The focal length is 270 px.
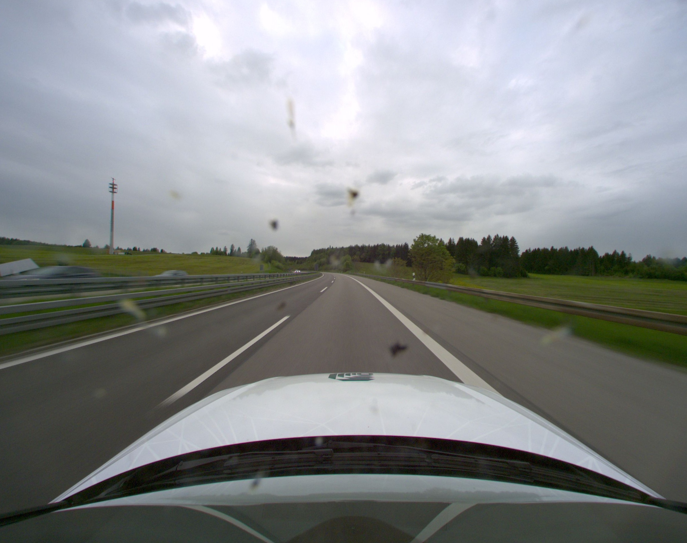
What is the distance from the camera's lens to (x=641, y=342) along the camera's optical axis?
4.82 meters

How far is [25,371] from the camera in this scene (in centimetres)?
450

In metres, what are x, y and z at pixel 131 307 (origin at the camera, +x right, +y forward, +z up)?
(-6.60, 8.63, -1.11)

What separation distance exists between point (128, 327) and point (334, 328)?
19.6 ft

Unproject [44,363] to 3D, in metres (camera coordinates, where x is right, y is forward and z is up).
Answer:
(-5.19, 4.84, -1.58)

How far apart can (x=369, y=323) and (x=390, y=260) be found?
59372 mm

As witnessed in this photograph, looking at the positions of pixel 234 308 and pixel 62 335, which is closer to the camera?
pixel 62 335

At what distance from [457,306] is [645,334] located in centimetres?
605

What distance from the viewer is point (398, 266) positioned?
63.3 metres

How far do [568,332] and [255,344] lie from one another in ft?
22.9

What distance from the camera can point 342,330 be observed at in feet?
22.6

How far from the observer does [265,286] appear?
22.6 meters

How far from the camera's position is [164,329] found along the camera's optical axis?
7634 millimetres

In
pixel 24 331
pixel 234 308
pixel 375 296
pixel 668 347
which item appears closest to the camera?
pixel 668 347

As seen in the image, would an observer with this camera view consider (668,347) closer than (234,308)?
Yes

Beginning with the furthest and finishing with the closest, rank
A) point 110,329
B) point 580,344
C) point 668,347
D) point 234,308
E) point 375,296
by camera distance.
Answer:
point 375,296 → point 234,308 → point 110,329 → point 580,344 → point 668,347

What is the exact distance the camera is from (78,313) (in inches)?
276

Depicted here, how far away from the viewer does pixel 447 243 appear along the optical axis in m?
39.7

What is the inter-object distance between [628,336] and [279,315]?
8872 mm

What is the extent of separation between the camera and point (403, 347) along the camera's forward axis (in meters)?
5.26

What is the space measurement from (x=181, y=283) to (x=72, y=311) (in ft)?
29.4

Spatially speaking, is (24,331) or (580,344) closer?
(580,344)

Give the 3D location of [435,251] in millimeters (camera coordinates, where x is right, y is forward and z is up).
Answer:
(13865, 40668, 2954)
